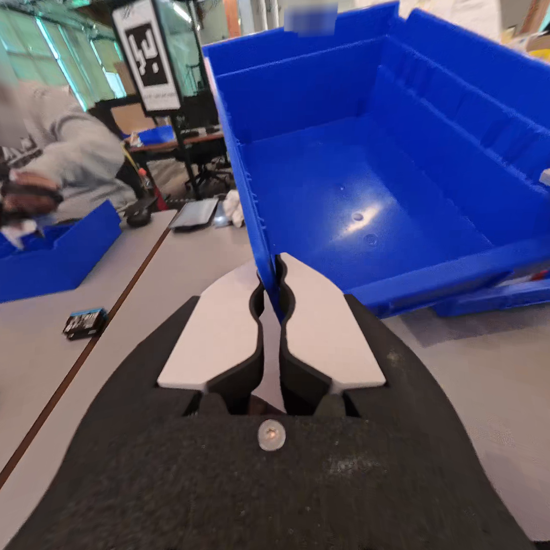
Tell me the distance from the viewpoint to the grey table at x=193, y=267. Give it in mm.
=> About 494 millimeters.
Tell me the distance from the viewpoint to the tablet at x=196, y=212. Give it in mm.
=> About 684 millimeters.
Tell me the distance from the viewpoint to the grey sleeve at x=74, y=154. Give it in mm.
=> About 603 millimeters.
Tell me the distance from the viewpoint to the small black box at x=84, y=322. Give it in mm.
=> About 386 millimeters.
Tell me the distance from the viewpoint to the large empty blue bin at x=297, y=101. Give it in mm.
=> About 284 millimeters.
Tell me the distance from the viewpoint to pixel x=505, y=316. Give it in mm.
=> About 308 millimeters.
